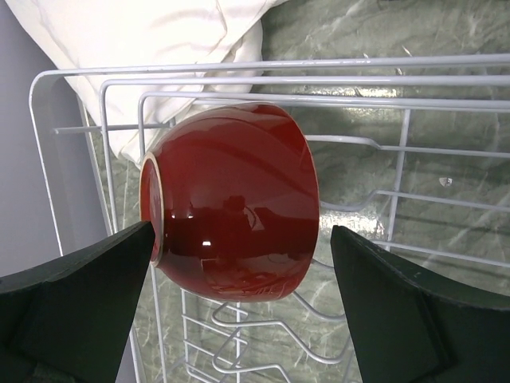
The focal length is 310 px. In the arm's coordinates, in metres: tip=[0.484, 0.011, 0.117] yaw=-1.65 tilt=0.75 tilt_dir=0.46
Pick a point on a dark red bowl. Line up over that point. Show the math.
Dark red bowl: pixel (229, 191)
Where the gripper would land: (241, 230)
Error right in the picture ≈ 0.000 m
Error up in the picture ≈ 0.022 m
Picture right, in the arm's axes = (cos(yaw), sin(yaw)) = (cos(-1.65), sin(-1.65)) = (-0.079, -0.997)
Picture up, in the arm's axes = (-sin(yaw), cos(yaw)) = (0.997, -0.079)
Move = error right × picture right + error up × picture up = 0.000 × (-0.079, -0.997) + 0.022 × (0.997, -0.079) = (0.022, -0.002) m
Target = tip + move = (0.484, 0.011) + (0.022, -0.002) = (0.506, 0.009) m
Length of the move = √(0.022² + (-0.002)²) = 0.022 m
Already lined up (within 0.02 m)? 0.022 ≥ 0.02, so no
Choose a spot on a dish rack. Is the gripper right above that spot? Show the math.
Dish rack: pixel (231, 370)
Where the gripper would land: (241, 230)
Error right in the picture ≈ -0.069 m
Error up in the picture ≈ -0.206 m
Picture right, in the arm's axes = (cos(yaw), sin(yaw)) = (cos(-1.65), sin(-1.65)) = (-0.079, -0.997)
Picture up, in the arm's axes = (-sin(yaw), cos(yaw)) = (0.997, -0.079)
Move = error right × picture right + error up × picture up = -0.069 × (-0.079, -0.997) + (-0.206) × (0.997, -0.079) = (-0.200, 0.085) m
Target = tip + move = (0.484, 0.011) + (-0.200, 0.085) = (0.284, 0.096) m
Length of the move = √((-0.200)² + 0.085²) = 0.217 m
Lined up (within 0.02 m)? 0.217 ≥ 0.02, so no
